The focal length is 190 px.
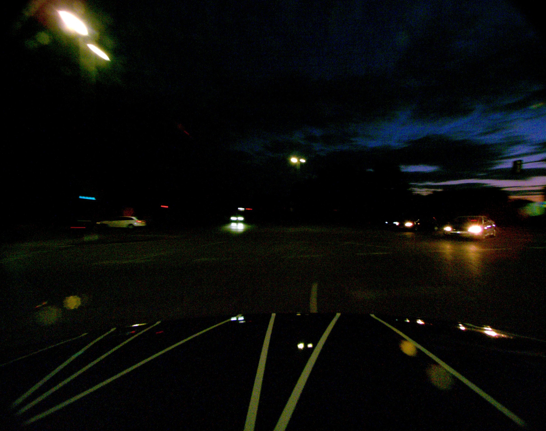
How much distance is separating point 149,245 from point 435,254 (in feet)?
45.5

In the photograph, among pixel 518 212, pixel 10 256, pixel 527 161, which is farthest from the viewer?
pixel 518 212

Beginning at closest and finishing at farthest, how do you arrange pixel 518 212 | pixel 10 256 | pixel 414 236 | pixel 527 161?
pixel 10 256 < pixel 414 236 < pixel 527 161 < pixel 518 212

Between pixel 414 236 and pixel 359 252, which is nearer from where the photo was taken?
pixel 359 252

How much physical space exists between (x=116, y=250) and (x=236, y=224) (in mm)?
21377

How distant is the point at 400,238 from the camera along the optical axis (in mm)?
12928

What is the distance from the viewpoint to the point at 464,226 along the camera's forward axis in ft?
39.8

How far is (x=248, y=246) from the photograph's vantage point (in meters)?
10.2

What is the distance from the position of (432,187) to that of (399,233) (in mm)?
40368

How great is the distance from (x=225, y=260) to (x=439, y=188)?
55857 mm

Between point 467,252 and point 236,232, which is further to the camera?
point 236,232

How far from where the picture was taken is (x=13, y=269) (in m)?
5.94

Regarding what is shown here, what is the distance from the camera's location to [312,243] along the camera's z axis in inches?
436

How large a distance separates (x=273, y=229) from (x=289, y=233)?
192 inches

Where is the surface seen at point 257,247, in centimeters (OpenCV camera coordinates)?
(-85, 156, 1000)

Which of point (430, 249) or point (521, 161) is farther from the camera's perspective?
point (521, 161)

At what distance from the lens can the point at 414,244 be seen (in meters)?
10.8

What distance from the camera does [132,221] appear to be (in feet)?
65.9

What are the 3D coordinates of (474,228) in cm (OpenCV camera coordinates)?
(1230, 67, 1179)

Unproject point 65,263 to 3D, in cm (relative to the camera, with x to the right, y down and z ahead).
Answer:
(-725, 159, 667)

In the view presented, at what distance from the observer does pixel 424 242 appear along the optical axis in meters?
11.3

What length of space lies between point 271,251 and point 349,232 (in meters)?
11.0

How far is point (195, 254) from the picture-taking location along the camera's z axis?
8147 millimetres
